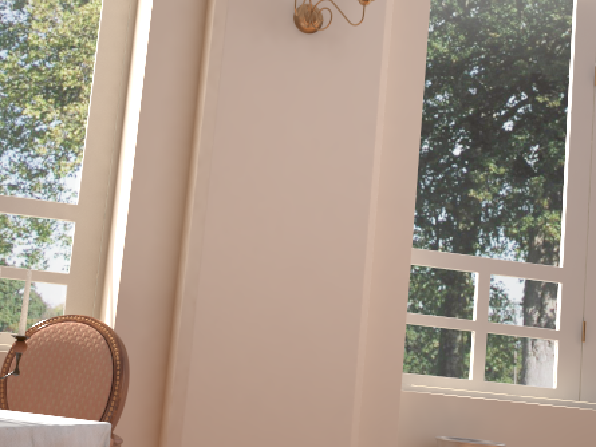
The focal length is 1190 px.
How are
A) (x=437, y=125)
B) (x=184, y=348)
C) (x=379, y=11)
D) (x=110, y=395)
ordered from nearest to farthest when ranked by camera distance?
(x=110, y=395) → (x=184, y=348) → (x=379, y=11) → (x=437, y=125)

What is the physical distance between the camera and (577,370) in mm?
4544

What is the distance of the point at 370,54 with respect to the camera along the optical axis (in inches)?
152

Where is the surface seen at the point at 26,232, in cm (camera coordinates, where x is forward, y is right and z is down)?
(398, -92, 3)

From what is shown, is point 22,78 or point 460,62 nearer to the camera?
point 22,78

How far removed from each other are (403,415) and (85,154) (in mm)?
1420

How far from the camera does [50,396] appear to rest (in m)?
3.32

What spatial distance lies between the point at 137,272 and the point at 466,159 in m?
1.43

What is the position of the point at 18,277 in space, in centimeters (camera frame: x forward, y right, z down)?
(395, -94, 18)

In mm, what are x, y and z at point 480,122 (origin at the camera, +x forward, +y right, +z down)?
(4526, 690, -385)

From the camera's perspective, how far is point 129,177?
12.4 feet

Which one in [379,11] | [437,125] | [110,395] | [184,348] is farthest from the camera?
[437,125]

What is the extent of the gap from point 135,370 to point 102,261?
0.50 m

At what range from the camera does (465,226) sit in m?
4.47

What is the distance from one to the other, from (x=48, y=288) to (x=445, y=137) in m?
1.57

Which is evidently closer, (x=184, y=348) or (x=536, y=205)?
(x=184, y=348)

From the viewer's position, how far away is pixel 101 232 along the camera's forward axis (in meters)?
4.05

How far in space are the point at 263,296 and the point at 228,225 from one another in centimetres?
24

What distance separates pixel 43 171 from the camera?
13.2 ft

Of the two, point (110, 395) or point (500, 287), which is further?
point (500, 287)

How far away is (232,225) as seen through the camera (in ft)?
12.0

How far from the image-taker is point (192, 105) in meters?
3.82

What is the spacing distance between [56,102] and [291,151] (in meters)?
0.88
